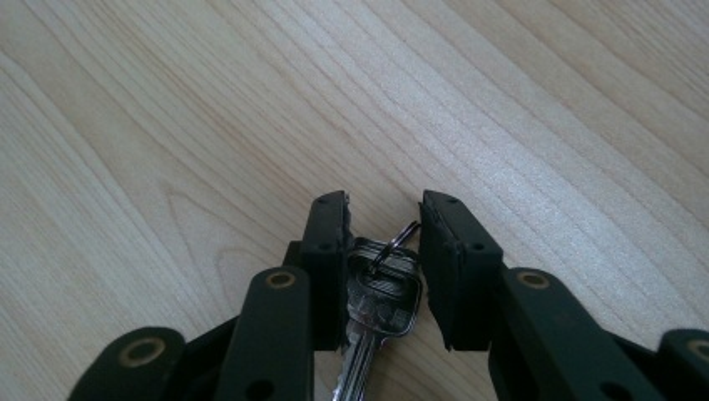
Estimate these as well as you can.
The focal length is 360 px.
Query: Between the surface at (380, 308) and the surface at (19, 276), which is nearer the lens? Tell me briefly.
Result: Looks like the surface at (380, 308).
Query: How long would a straight line from the surface at (505, 321) to the surface at (19, 276) be? Tell me briefly.
Result: Just about 0.164 metres.
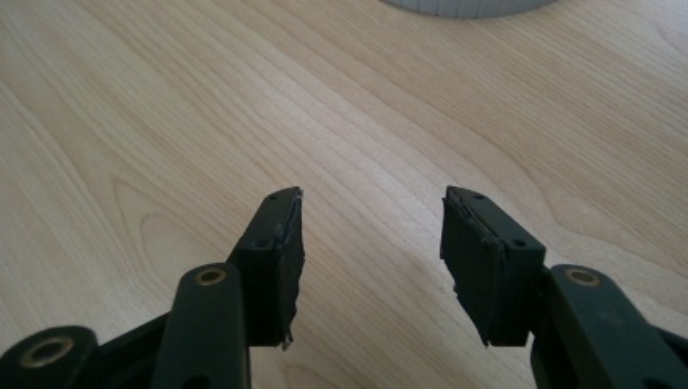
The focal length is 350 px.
Query: Between the surface at (184, 93) and the surface at (554, 166), which is nearer the lens? Tell me briefly.
Result: Looks like the surface at (554, 166).
Query: How long would a straight line from the surface at (554, 166) to the surface at (229, 211) be? Tell me briefly.
Result: Just about 0.149 metres.
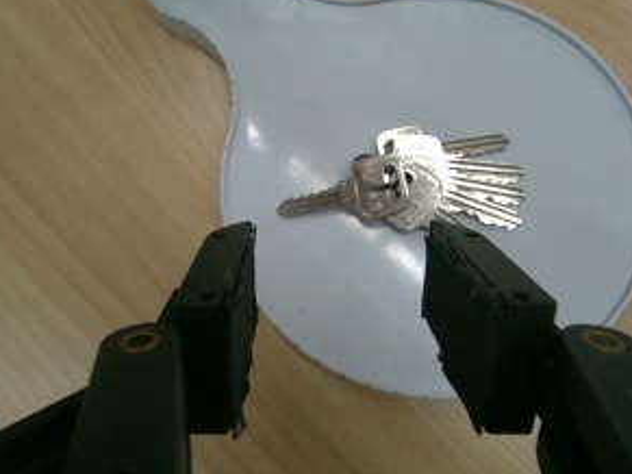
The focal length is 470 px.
Query: Between the surface at (461, 155) and the surface at (461, 372), which is nearer the lens? Tell me briefly.
Result: Looks like the surface at (461, 372).
Query: How long would a straight line from the surface at (272, 38) to the surface at (105, 264) be? Tell me briefly.
Result: Just about 0.125 metres.
